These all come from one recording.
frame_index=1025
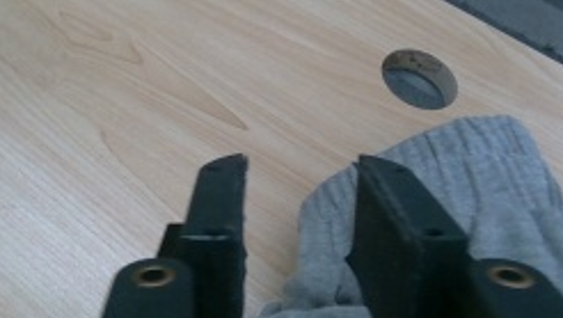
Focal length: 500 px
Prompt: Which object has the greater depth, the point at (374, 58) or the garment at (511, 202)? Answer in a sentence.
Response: As for the point at (374, 58) and the garment at (511, 202), the farther away is the point at (374, 58).

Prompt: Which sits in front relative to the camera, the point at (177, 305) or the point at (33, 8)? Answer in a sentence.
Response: Weighing the point at (177, 305) against the point at (33, 8) for camera distance, the nearer is the point at (177, 305).

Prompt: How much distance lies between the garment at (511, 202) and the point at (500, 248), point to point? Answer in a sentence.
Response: distance from the garment at (511, 202) to the point at (500, 248) is roughly 0.019 m

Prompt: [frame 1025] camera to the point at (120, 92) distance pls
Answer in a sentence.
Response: Seen from the camera, the point at (120, 92) lies at a depth of 0.265 m.

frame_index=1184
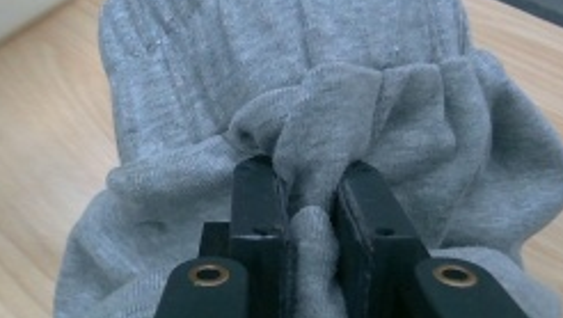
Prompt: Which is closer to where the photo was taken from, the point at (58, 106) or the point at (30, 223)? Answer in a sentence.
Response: Of the point at (58, 106) and the point at (30, 223), the shallower in depth is the point at (30, 223).

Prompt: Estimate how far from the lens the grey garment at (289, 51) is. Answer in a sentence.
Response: The picture puts the grey garment at (289, 51) at a depth of 0.093 m.

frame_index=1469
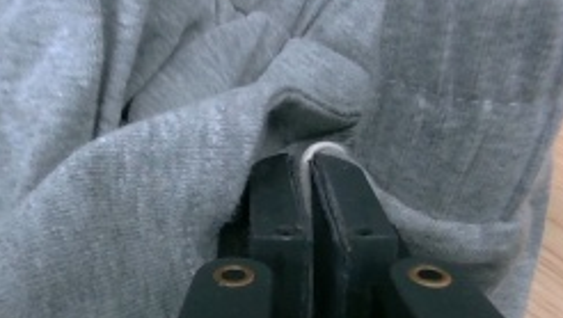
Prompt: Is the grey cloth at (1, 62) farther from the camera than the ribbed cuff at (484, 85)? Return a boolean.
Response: True

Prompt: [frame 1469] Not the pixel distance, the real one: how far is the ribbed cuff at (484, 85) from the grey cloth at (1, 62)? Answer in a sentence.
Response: The estimated distance from the grey cloth at (1, 62) to the ribbed cuff at (484, 85) is 0.115 m.

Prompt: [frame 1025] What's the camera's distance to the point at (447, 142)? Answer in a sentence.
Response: Looking through the camera, the point at (447, 142) is about 0.190 m away.

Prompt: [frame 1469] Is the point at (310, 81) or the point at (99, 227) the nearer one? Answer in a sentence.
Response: Between the point at (99, 227) and the point at (310, 81), the nearer to the camera turns out to be the point at (99, 227).

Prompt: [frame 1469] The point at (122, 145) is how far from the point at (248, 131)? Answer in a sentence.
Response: As the crow flies, the point at (248, 131) to the point at (122, 145) is 0.023 m.

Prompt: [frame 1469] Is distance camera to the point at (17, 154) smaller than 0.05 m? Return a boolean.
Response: False

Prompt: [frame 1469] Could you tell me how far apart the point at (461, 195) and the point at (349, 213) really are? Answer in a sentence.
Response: The distance of the point at (461, 195) from the point at (349, 213) is about 0.027 m.

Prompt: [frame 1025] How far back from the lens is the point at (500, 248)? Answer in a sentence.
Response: From where the picture was taken, the point at (500, 248) is about 0.163 m away.

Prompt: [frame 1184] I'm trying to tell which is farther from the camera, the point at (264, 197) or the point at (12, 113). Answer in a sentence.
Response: As for the point at (264, 197) and the point at (12, 113), the farther away is the point at (12, 113).

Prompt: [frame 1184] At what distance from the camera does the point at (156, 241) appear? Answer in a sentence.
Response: Looking through the camera, the point at (156, 241) is about 0.106 m away.

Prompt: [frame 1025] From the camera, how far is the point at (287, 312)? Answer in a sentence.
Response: The point at (287, 312) appears at a camera distance of 0.169 m.

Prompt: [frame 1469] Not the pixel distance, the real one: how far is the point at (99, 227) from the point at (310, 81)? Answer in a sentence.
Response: From the point at (99, 227) to the point at (310, 81) it is 0.062 m.

